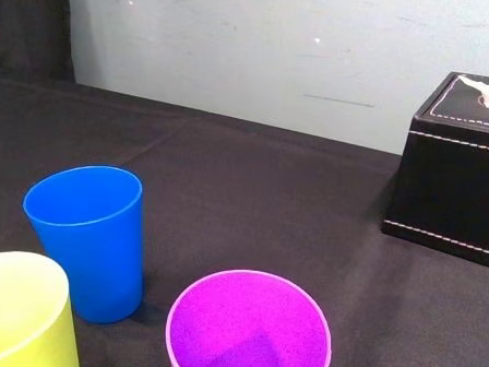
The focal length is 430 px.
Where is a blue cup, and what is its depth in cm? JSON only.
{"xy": [85, 241], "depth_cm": 22.1}
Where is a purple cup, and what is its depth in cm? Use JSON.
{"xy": [250, 350], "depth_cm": 18.3}
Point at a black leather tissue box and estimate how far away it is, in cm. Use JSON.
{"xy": [484, 174], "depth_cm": 27.6}
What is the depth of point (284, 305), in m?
0.168
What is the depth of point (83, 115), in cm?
55.3
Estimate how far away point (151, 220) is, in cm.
36.1
